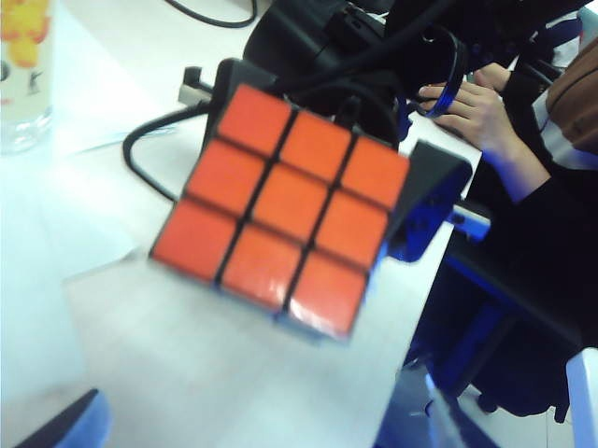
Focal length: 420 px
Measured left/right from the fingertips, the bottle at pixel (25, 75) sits 14.9 centimeters left.
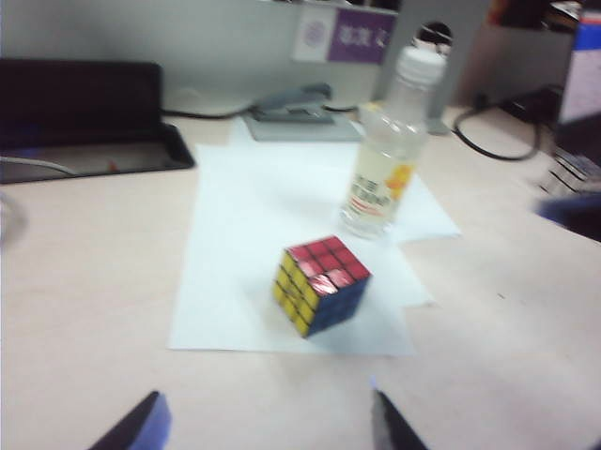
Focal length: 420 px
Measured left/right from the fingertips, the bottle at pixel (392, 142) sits 8.9 centimeters right.
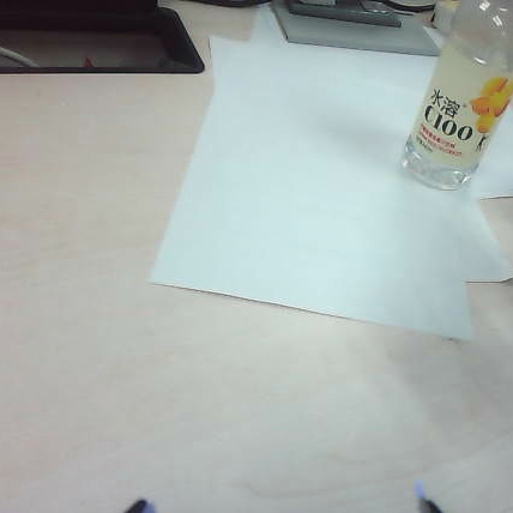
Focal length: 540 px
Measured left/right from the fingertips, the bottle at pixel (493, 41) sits 11.2 centimeters right.
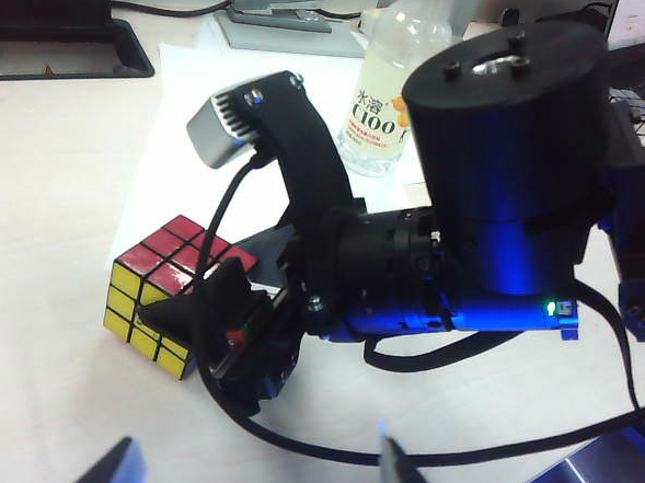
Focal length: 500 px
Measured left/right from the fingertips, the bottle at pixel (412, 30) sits 8.7 centimeters right.
